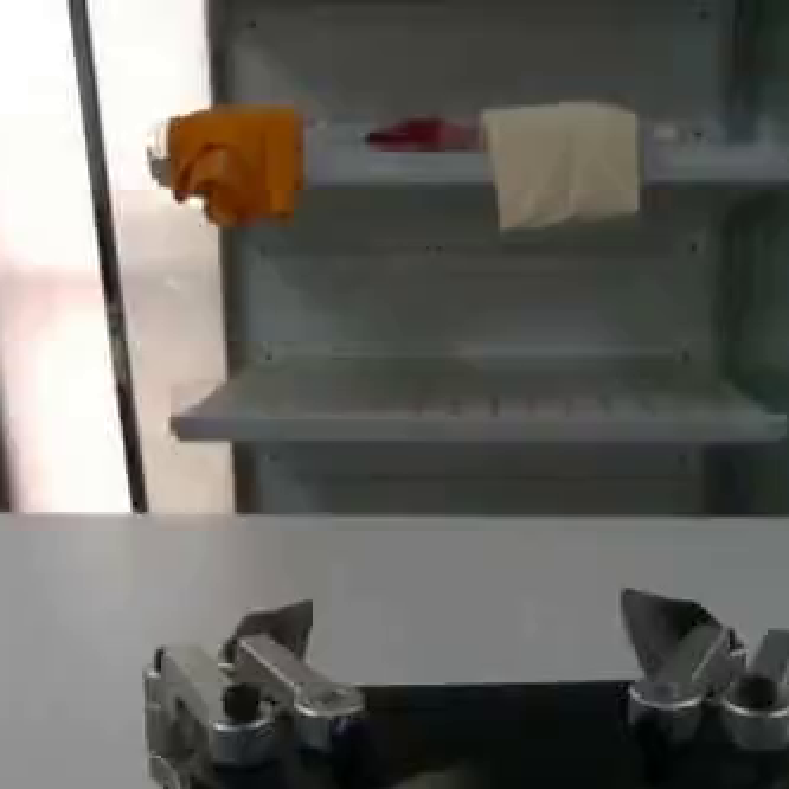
(1) Tell me how wide the fabric @ (565, 145) is.
Solution: 192 mm
(2) Can you tell how far the fabric @ (565, 145) is from the camera?
Solution: I'd say 1044 mm.
